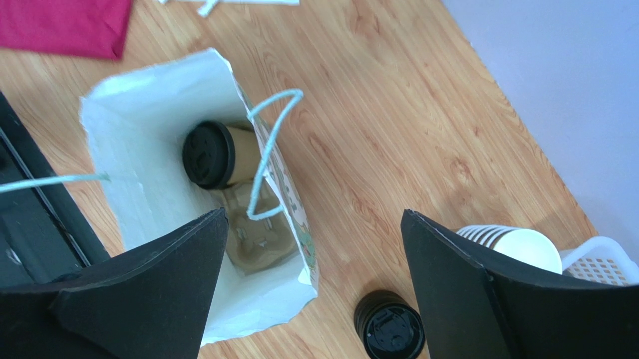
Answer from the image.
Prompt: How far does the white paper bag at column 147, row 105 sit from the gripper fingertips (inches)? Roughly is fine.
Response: About 9 in straight-line.

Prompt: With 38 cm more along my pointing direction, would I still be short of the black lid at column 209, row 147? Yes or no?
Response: no

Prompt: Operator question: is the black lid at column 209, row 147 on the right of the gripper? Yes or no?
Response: no

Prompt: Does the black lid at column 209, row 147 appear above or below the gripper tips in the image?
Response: The black lid at column 209, row 147 appears above the gripper tips in the image.

